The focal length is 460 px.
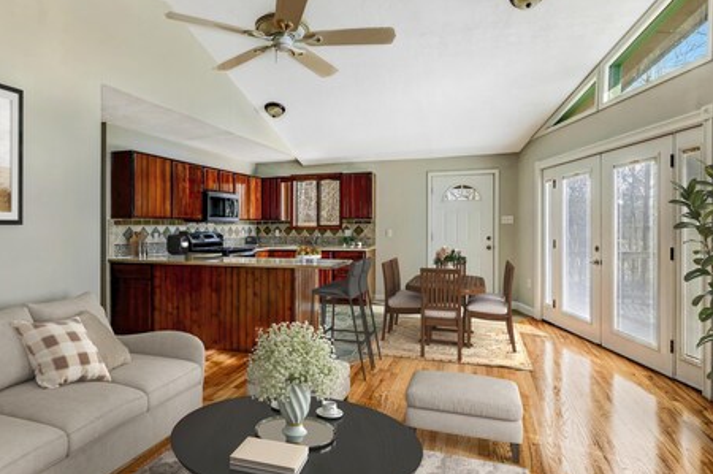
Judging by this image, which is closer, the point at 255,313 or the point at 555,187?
the point at 255,313

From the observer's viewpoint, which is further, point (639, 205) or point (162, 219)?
point (162, 219)

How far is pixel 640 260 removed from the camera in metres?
4.60

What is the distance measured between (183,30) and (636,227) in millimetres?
4740

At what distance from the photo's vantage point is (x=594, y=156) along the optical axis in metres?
5.24

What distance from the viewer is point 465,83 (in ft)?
17.6

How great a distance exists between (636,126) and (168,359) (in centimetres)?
450

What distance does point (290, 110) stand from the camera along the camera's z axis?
19.8 ft

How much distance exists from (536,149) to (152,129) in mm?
5070

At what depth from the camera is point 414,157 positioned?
7630mm

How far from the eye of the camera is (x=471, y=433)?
2.75 meters

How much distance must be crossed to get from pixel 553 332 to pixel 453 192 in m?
2.67

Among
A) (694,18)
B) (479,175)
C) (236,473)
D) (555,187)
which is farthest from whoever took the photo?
(479,175)

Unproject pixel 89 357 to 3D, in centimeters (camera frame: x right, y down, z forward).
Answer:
(-147, 66, 245)

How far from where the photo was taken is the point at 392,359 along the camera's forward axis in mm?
4566

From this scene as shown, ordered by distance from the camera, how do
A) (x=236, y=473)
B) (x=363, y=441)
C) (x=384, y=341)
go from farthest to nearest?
1. (x=384, y=341)
2. (x=363, y=441)
3. (x=236, y=473)

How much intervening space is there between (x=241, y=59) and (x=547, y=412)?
328cm

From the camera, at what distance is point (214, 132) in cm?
537

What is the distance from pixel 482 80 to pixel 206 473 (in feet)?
16.1

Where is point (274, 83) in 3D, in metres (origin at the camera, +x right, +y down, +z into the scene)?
(-0.98, -1.83, 5.38)

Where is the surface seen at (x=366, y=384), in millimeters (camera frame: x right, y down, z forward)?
(67, 1198, 3860)

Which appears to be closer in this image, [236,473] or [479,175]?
[236,473]

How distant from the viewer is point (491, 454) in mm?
2808
